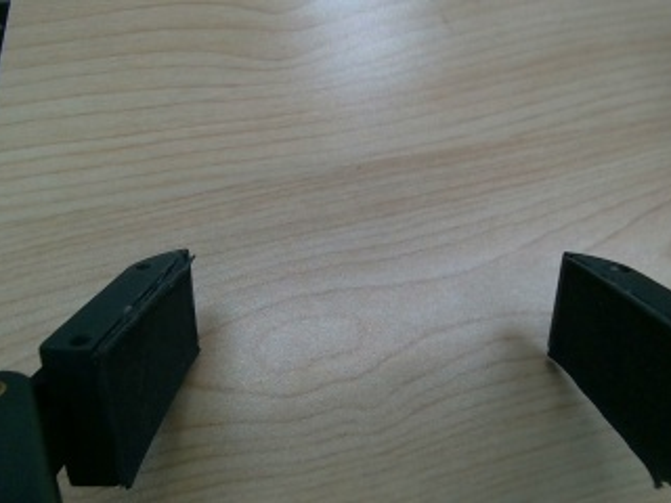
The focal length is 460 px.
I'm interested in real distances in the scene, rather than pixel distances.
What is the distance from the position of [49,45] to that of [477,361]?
0.17m

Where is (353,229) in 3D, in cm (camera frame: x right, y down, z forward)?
(0.5, -0.6, 12.0)

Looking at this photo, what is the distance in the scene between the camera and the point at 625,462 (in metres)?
0.09

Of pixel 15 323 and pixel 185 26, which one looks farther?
pixel 185 26

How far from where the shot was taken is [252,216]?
122 mm

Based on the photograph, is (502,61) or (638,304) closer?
(638,304)

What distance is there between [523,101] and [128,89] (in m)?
0.12

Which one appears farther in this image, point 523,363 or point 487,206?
point 487,206

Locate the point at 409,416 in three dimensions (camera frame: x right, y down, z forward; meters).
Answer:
(0.016, 0.036, 0.098)

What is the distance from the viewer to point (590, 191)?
0.415 feet

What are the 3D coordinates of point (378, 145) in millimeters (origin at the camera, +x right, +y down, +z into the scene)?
(13, -31, 134)

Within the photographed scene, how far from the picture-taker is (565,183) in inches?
5.04

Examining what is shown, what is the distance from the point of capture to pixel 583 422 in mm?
98

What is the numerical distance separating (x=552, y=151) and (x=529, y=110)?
0.02 metres

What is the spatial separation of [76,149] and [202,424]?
0.292 feet

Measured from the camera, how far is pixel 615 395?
0.248 ft

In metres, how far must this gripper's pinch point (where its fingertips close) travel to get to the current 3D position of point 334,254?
0.01

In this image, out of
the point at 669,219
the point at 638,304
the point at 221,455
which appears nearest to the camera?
the point at 638,304

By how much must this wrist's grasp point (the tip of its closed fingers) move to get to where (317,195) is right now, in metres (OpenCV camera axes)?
(-0.014, -0.023, 0.012)

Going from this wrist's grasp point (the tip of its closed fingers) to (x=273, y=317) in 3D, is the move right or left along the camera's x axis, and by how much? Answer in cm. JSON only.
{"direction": "left", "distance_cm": 2.4}

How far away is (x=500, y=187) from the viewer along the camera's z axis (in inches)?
5.00

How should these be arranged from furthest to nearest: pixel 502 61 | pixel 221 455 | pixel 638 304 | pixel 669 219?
pixel 502 61 → pixel 669 219 → pixel 221 455 → pixel 638 304

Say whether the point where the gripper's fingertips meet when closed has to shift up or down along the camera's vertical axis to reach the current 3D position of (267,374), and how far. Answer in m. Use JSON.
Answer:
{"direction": "down", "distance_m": 0.020}

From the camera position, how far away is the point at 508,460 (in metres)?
0.09

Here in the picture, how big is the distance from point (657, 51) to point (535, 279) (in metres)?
0.11

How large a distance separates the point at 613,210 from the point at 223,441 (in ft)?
0.38

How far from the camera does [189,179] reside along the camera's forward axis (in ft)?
0.42
